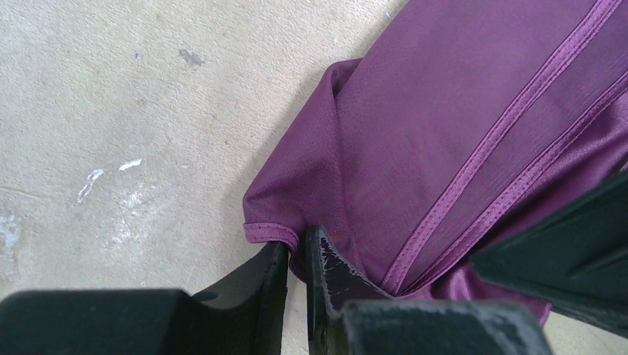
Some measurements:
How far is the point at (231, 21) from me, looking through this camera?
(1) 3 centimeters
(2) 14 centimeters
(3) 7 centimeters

2

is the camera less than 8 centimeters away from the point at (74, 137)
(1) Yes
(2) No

2

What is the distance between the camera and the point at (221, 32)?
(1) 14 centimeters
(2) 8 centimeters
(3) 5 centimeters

1

